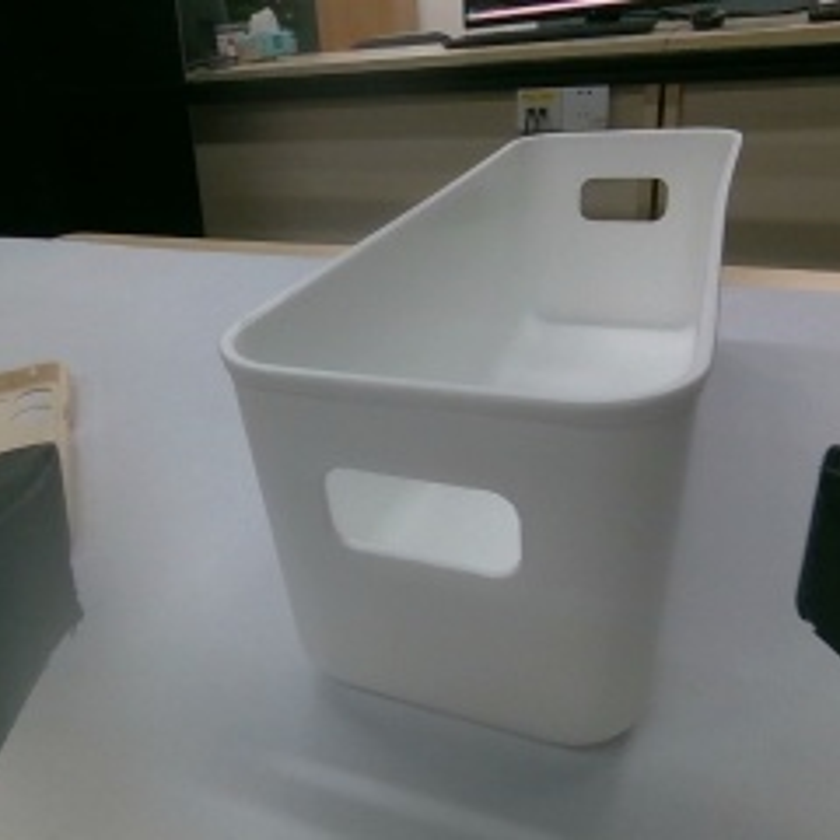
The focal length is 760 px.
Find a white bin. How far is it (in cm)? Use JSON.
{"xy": [505, 323], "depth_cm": 37.3}
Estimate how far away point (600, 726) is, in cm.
17.0
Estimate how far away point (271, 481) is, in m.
0.167
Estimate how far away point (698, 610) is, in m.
0.217
